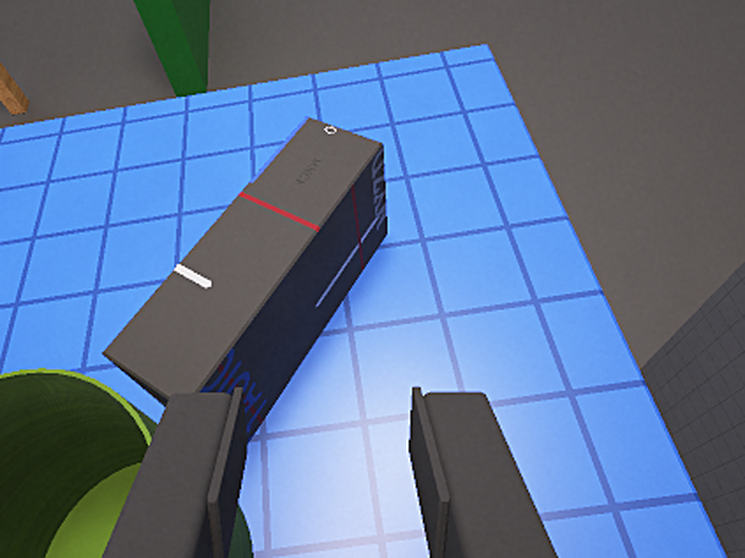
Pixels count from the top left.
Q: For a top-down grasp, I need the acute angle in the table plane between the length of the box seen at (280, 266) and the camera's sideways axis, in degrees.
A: 60
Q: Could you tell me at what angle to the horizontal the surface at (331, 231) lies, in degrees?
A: 90
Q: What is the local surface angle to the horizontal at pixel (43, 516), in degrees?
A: 87
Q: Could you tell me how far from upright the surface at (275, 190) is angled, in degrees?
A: 90
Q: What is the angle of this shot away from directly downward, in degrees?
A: 30
